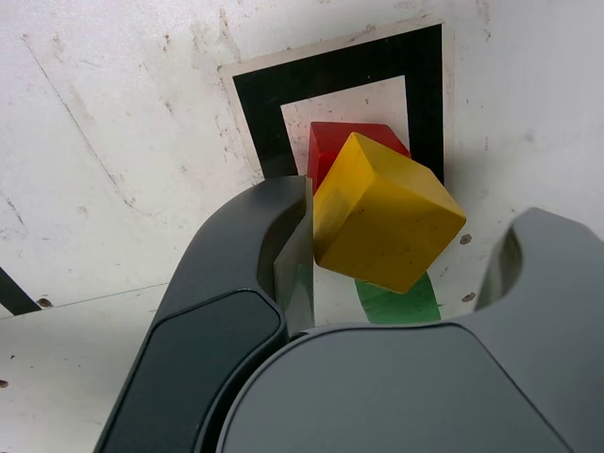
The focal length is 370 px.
The depth of point (x=73, y=432) is 33.1 cm.
The camera is separated from the red cube located at (x=326, y=142) by 16.4 cm.
The yellow cube located at (x=385, y=213) appears at a camera distance of 12.1 cm.
Seen from the camera, point (x=238, y=102) lies at a depth of 17.6 cm.
